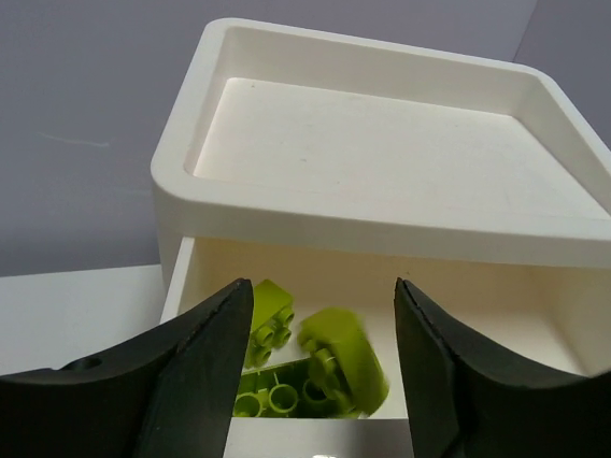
Horizontally, the tall white bin near column 405, row 231 falls on this side of the gripper in the photo: right
With the low tray near column 318, row 441 as reference, camera depth of the tall white bin near column 405, row 231: farther.
For the low tray near column 318, row 441 versus the tall white bin near column 405, row 231 in the camera frame, the vertical direction is down.
the on-screen vertical direction for getting the tall white bin near column 405, row 231 to the blurred yellow-green lego near column 346, row 371 is down
